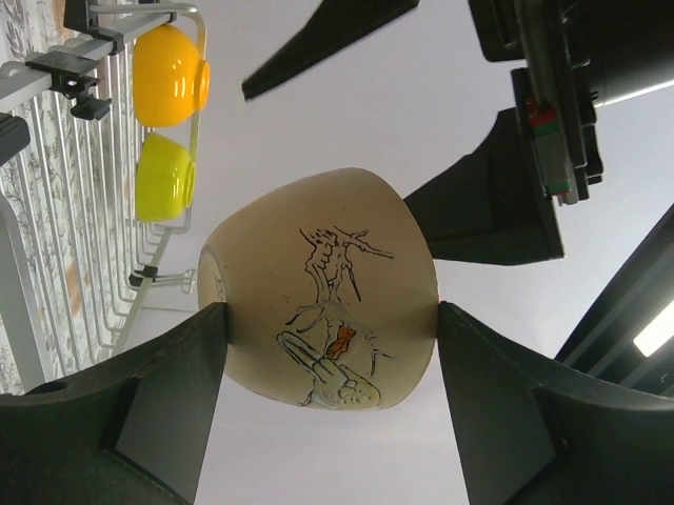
[request] Tell me: the spot at pixel (x=574, y=389) or the spot at pixel (x=271, y=327), which is nearer the camera?
a: the spot at pixel (x=271, y=327) b: the spot at pixel (x=574, y=389)
[reply] b
[request] Okay, the spot at pixel (x=270, y=122) versus the speckled beige bowl at (x=326, y=300): which one's closer to the camera?
a: the spot at pixel (x=270, y=122) b: the speckled beige bowl at (x=326, y=300)
[reply] b
[request] Looking at this photo, what's the depth of the spot at pixel (x=278, y=85)?
a: 71 millimetres b: 141 millimetres c: 198 millimetres d: 100 millimetres
[reply] b
[request] how far behind the spot at pixel (x=345, y=258), depth-wise, is the spot at pixel (x=130, y=166)?
a: 236 millimetres b: 451 millimetres
[reply] b
[request] What depth would a depth sensor at the camera report for the spot at pixel (x=654, y=44)?
a: 276 millimetres b: 126 millimetres
[reply] b
[request] Work out how far the speckled beige bowl at (x=326, y=300) is from the spot at pixel (x=270, y=122).
a: 154 millimetres b: 286 millimetres c: 531 millimetres d: 83 millimetres
[reply] c
